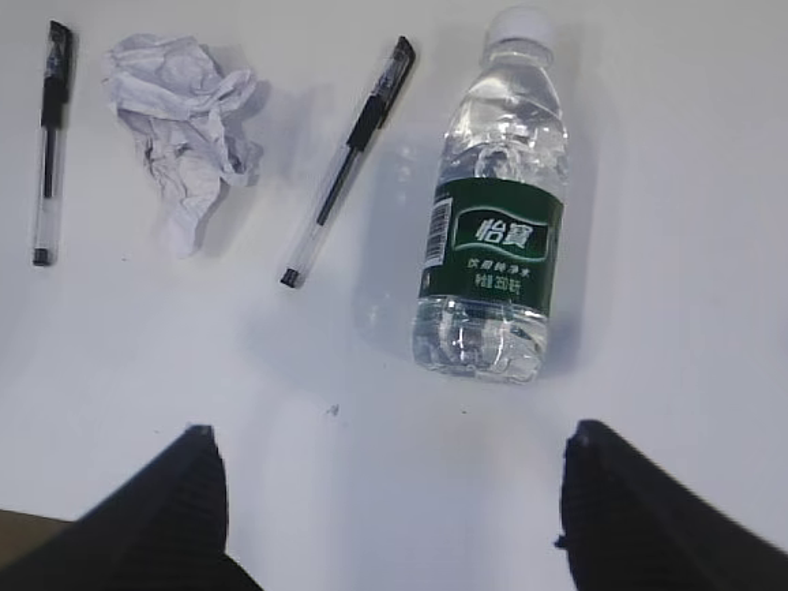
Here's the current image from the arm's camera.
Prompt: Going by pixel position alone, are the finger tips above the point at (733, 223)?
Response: No.

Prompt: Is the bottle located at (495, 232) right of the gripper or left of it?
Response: Right.

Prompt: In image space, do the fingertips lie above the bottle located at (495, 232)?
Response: No.

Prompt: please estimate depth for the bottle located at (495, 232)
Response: 0.284 metres.

